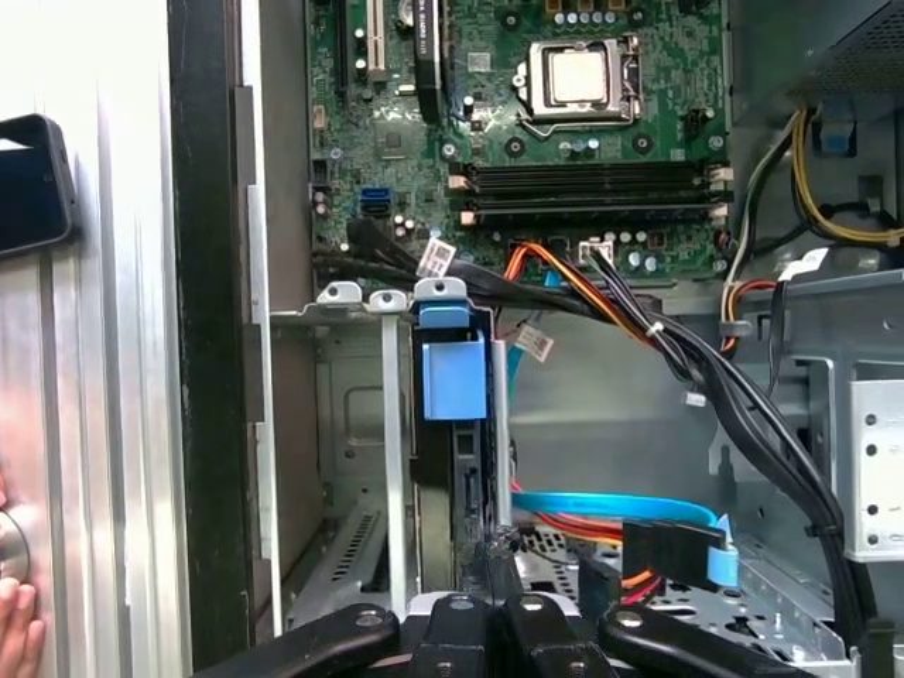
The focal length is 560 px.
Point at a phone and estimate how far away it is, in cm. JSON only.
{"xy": [38, 215], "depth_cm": 33.3}
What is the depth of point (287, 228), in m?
0.280
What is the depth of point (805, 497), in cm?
21.8
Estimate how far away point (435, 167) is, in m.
0.327
